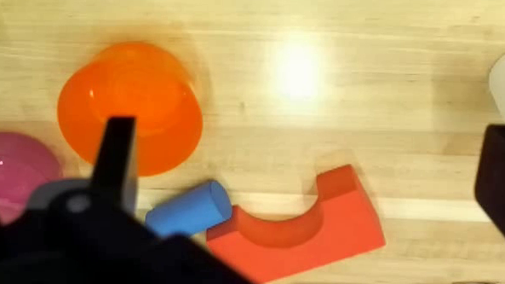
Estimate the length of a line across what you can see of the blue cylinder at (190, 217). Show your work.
Actual span ≈ 4.0 cm
Edge pixels: (179, 193), (198, 233)
Apparent span = sqrt((198 - 179)^2 + (233 - 193)^2) = 44 px
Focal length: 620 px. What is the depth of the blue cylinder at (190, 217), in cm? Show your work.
Distance = focal length * actual span / apparent span = 620 * 4.0 / 44 = 56.4 cm
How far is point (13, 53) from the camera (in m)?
0.531
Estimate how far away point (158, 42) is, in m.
0.517
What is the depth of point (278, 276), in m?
0.600
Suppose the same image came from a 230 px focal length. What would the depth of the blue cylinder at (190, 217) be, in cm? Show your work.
Distance = focal length * actual span / apparent span = 230 * 4.0 / 44 = 20.9 cm
